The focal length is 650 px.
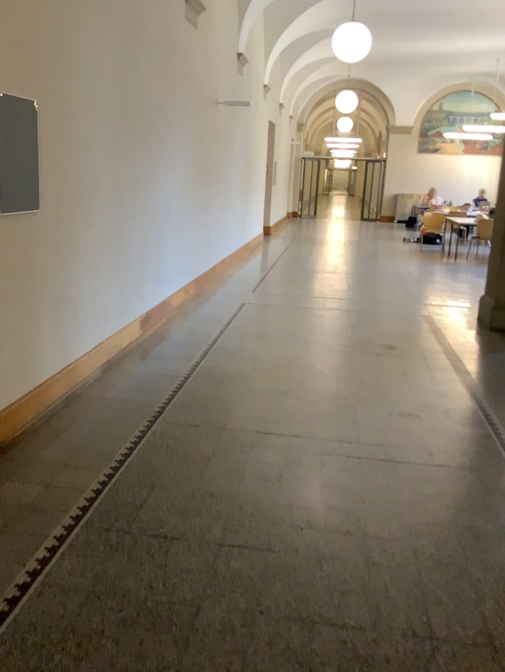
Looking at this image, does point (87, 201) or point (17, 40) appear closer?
point (17, 40)

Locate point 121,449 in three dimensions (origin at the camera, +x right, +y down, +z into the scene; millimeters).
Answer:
(-714, 615, 3537)

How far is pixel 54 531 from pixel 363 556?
1280mm

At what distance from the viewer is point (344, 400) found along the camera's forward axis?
447 centimetres

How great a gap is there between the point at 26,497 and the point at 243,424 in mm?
1417

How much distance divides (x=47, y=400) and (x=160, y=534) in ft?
5.02

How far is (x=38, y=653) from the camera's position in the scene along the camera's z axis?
206 centimetres

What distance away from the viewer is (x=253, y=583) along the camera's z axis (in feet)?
8.13

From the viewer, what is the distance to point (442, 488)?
3322 mm

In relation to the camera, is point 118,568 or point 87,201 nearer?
point 118,568

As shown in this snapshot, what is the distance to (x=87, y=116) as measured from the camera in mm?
4146

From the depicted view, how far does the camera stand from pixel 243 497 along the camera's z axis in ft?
10.2

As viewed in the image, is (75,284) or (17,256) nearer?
(17,256)

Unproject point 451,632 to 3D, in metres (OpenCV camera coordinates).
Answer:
(0.68, 1.01, 2.28)

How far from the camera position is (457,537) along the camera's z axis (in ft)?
9.43

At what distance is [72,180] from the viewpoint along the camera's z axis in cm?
402

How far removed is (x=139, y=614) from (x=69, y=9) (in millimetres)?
3348

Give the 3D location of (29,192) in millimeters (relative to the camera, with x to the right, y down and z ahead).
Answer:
(-1188, -765, 3400)

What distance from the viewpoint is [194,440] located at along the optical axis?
146 inches

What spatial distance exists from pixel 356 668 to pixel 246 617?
409 millimetres

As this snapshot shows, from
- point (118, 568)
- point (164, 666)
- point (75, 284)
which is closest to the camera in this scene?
point (164, 666)

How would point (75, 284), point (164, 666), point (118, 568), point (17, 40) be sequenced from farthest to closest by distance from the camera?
point (75, 284) > point (17, 40) > point (118, 568) > point (164, 666)

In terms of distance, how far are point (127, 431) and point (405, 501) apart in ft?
5.28
